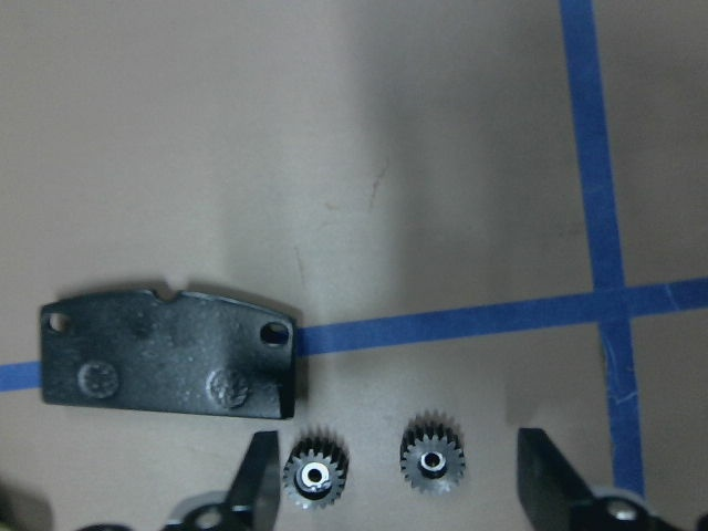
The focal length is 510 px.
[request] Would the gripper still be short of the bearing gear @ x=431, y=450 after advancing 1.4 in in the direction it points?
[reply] No.
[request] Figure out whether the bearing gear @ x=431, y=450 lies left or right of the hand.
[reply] The side of the gripper that the bearing gear @ x=431, y=450 is on is the right.
